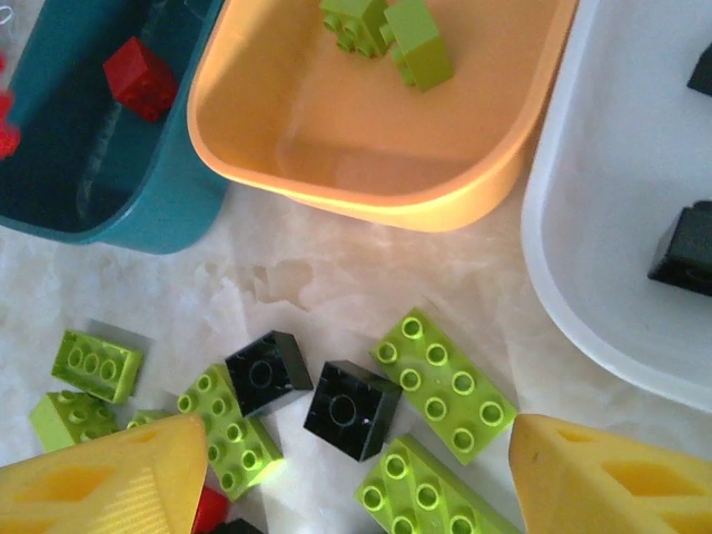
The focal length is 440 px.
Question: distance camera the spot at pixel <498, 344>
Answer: Its depth is about 7.6in.

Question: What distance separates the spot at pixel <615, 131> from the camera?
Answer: The spot at pixel <615, 131> sits about 7.5in away.

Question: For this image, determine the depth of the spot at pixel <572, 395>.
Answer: About 6.9in.

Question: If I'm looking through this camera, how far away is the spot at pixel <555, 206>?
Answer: Roughly 6.0in.

